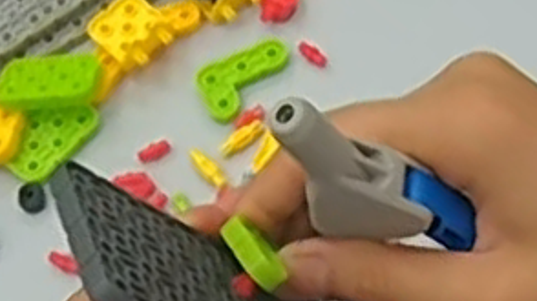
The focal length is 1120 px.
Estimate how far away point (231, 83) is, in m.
0.426
